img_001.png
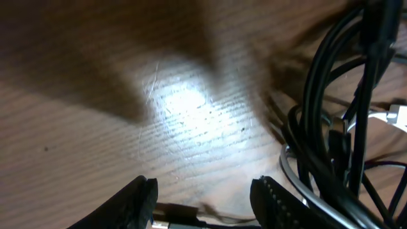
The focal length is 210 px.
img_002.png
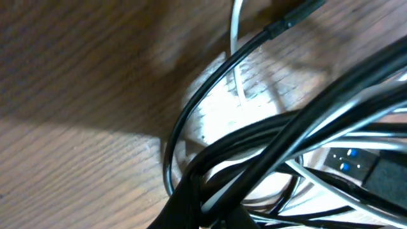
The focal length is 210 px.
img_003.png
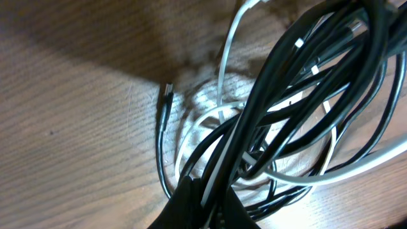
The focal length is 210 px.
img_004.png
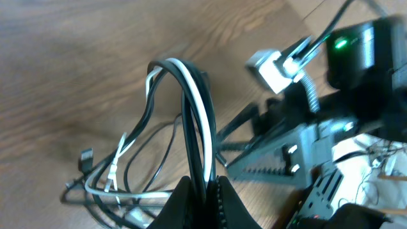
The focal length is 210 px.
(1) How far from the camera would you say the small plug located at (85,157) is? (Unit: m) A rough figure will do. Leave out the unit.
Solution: 0.33
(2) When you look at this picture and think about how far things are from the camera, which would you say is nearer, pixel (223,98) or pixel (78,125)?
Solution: pixel (78,125)
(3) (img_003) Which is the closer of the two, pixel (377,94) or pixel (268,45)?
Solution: pixel (268,45)
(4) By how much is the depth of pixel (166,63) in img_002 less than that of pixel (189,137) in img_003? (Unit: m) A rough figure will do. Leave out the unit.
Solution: 0.06
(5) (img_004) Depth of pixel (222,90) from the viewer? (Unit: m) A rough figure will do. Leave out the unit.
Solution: 0.48
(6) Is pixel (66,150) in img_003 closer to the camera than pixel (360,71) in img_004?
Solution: Yes.
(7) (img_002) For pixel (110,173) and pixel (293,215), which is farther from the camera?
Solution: pixel (293,215)
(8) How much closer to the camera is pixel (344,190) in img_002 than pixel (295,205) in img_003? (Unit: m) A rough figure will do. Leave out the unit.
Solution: 0.10
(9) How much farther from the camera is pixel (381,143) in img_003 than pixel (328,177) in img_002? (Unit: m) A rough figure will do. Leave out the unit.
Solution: 0.07
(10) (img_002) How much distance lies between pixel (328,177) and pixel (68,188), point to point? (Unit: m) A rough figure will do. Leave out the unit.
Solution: 0.14
